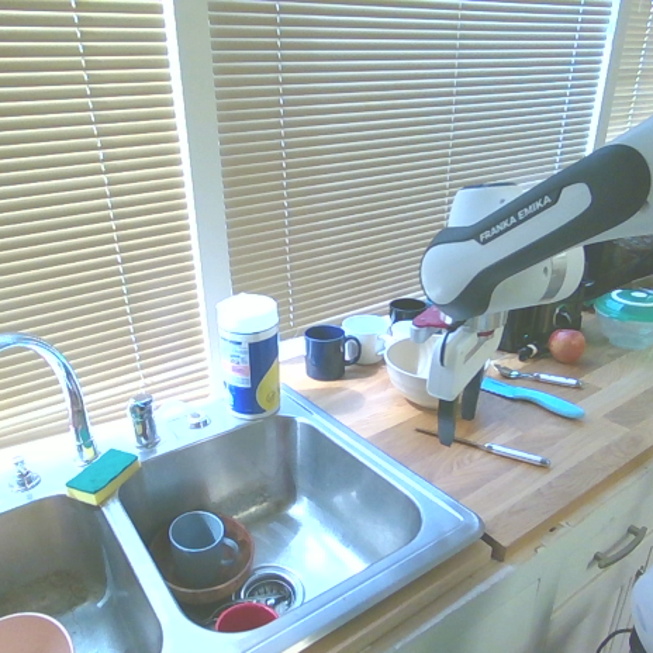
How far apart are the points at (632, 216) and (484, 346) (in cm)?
35.6
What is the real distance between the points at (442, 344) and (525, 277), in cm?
13.1
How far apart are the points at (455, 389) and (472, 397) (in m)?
0.151
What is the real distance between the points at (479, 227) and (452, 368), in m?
0.201
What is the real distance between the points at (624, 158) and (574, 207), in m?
0.048
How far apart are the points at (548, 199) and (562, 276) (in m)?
0.151
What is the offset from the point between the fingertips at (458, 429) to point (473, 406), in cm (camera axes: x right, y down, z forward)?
2.9, -3.3, 1.6
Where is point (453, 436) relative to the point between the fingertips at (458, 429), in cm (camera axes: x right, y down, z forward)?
-2.2, 0.2, -4.9
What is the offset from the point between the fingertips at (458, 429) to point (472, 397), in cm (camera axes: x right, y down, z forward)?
2.5, -4.6, 1.3
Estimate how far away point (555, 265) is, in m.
0.585
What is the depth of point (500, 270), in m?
0.527
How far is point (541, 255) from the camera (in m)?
0.490
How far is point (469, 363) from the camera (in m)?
0.724
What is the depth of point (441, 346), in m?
0.674
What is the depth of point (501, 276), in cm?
53.3
